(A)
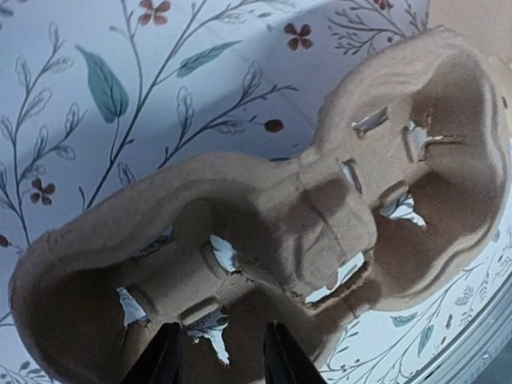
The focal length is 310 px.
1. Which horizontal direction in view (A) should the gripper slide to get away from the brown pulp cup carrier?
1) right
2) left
2
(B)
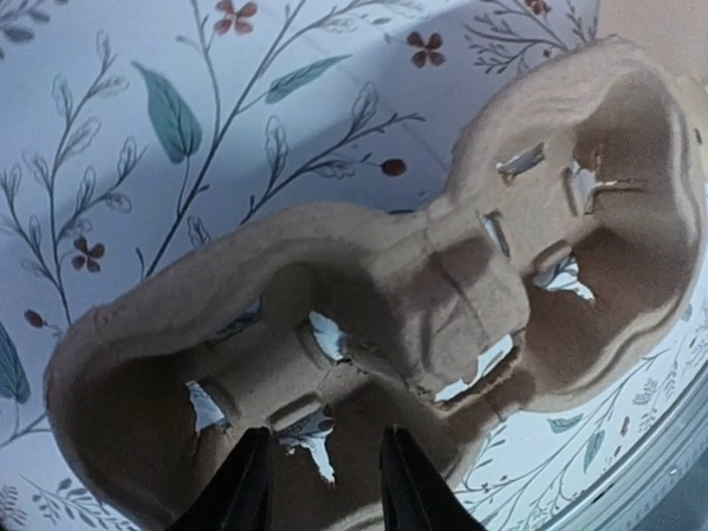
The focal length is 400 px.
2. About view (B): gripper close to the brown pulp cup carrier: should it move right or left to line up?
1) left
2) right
2
